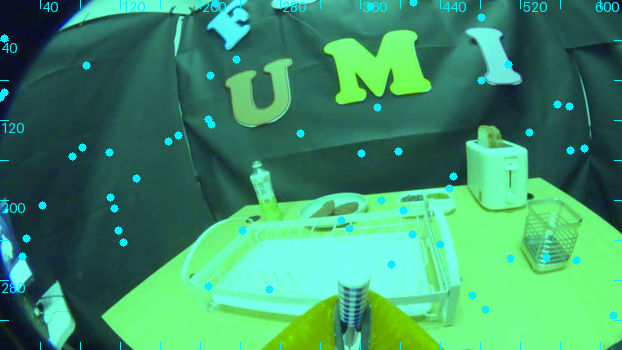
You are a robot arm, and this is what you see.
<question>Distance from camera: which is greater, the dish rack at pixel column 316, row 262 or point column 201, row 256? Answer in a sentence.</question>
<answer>As for the dish rack at pixel column 316, row 262 and point column 201, row 256, the farther away is point column 201, row 256.</answer>
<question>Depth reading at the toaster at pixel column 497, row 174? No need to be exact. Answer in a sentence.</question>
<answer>The toaster at pixel column 497, row 174 has a depth from the camera of 440 millimetres.</answer>
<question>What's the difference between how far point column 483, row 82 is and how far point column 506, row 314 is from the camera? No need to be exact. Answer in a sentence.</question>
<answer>Relative to the camera, point column 483, row 82 is deeper than point column 506, row 314 by 473 millimetres.</answer>
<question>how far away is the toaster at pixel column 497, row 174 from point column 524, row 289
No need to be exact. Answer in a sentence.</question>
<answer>Point column 524, row 289 and the toaster at pixel column 497, row 174 sit about 338 millimetres from each other.</answer>
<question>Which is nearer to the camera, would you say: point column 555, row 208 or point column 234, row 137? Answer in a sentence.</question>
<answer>Looking at point column 555, row 208 and point column 234, row 137, the camera sits closer to point column 555, row 208.</answer>
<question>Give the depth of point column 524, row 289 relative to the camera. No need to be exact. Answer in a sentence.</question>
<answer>The distance from the camera to point column 524, row 289 is 199 millimetres.</answer>
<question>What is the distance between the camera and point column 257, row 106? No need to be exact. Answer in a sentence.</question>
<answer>In camera coordinates, point column 257, row 106 has a depth of 944 millimetres.</answer>
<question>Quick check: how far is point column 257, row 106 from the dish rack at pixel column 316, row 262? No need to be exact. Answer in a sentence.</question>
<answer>The real-world distance between point column 257, row 106 and the dish rack at pixel column 316, row 262 is approximately 757 millimetres.</answer>
